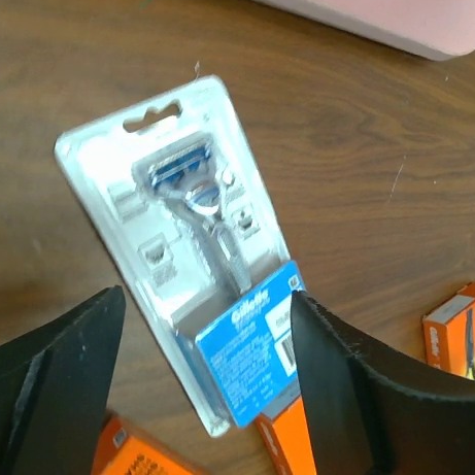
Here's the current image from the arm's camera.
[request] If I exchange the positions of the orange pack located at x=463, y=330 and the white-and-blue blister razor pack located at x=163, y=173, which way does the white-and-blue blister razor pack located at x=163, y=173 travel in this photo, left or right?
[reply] right
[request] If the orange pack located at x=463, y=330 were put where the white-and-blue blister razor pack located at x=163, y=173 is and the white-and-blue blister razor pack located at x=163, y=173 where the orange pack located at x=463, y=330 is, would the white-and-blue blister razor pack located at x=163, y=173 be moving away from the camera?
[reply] yes
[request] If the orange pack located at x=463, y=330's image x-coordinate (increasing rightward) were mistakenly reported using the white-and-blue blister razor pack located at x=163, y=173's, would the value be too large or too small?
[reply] too small
